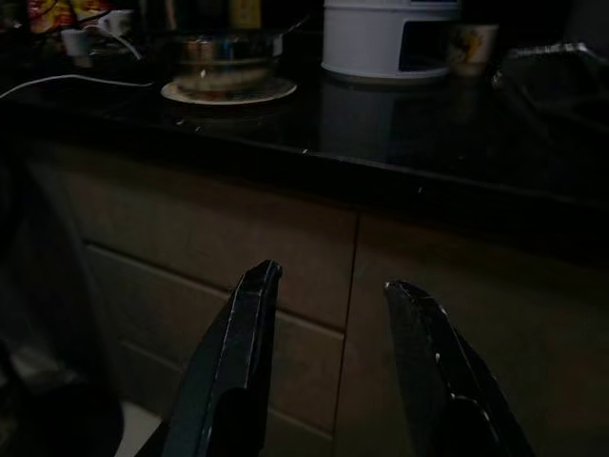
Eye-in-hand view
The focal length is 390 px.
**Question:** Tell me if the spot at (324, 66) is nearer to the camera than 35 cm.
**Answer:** No

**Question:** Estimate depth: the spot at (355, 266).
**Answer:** 42.7 cm

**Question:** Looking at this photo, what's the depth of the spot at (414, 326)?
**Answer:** 9.0 cm

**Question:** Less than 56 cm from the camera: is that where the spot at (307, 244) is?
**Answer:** Yes

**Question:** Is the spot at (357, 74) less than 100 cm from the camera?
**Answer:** Yes

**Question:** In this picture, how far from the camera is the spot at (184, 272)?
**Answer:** 57.5 cm

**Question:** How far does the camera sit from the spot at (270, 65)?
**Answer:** 54.6 cm

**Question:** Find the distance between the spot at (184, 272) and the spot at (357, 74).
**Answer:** 42.1 cm

